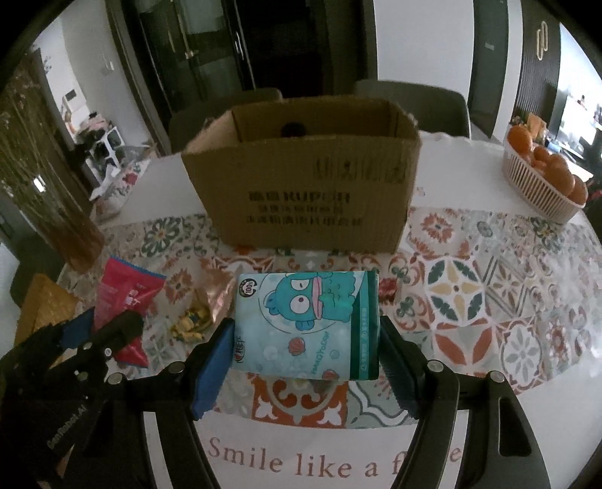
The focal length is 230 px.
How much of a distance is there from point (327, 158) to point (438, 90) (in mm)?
602

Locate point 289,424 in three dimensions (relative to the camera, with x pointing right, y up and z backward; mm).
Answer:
(-15, -159, -182)

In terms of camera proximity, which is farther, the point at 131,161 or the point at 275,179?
the point at 131,161

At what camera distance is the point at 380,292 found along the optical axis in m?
0.23

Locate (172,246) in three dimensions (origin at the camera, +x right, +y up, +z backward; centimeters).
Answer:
(-21.7, 2.0, -33.8)

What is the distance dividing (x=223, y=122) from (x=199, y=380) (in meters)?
0.31

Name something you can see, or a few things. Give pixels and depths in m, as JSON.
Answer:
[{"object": "open cardboard box", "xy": [301, 196], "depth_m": 0.218}, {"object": "crumpled gold wrapper", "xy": [219, 296], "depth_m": 0.236}, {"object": "blue tissue pack", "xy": [304, 323], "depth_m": 0.101}, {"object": "small yellow toy", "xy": [192, 321], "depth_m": 0.233}]

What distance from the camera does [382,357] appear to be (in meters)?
0.10

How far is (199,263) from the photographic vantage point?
0.31 meters

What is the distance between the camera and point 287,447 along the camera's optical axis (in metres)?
0.17

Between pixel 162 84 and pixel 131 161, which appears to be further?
pixel 131 161

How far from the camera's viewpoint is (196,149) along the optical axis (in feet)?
0.71

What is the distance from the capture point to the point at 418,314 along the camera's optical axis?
0.23 m

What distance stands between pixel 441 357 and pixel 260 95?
0.65 metres

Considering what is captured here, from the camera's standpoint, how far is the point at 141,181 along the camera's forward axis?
51.4 cm

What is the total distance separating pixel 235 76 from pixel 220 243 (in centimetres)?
138.3

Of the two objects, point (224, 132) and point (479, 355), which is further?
point (224, 132)

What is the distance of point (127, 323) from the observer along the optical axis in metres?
0.11
